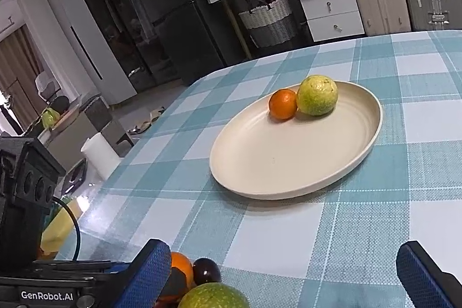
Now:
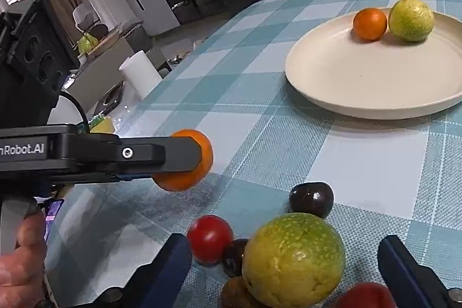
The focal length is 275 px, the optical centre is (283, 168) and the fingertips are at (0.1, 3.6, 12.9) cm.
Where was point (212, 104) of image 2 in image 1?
[158, 190]
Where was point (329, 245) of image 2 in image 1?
[229, 304]
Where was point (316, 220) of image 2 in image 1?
[221, 287]
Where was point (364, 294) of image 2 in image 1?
out of view
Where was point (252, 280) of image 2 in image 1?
out of view
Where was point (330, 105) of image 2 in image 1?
[242, 194]
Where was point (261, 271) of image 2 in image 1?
out of view
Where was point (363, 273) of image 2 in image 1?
out of view
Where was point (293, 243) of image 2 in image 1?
[203, 304]
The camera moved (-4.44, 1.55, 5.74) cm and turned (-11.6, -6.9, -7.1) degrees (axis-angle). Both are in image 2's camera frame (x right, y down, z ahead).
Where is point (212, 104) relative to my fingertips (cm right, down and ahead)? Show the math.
Same point in image 1: (158, 190)
Lens distortion: too large to triangulate
Depth by eye ~ 31.4 cm
Right of the camera ~ -8.5 cm
Down from the camera ~ -7.7 cm
Offset = (right, down, depth) - fingertips = (-8.5, -7.7, 31.4) - (0.1, 3.6, 12.9) = (-8.6, -11.3, 18.5) cm
Would the fingertips close on that exact spot? no
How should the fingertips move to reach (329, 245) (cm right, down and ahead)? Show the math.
Same point in image 1: (229, 304)
Lens distortion: too large to triangulate
Depth by eye ~ 12.1 cm
Right of the camera = (x - centre x) * depth / focal length = (329 - 283) * 12.1 / 275 = 2.0 cm
Down from the camera = (y - centre y) * depth / focal length = (245 - 168) * 12.1 / 275 = 3.4 cm
Offset = (right, down, depth) - fingertips = (2.0, 3.4, 12.1) - (0.1, 3.6, 12.9) = (1.9, -0.2, -0.8) cm
Would the fingertips close on that exact spot? yes
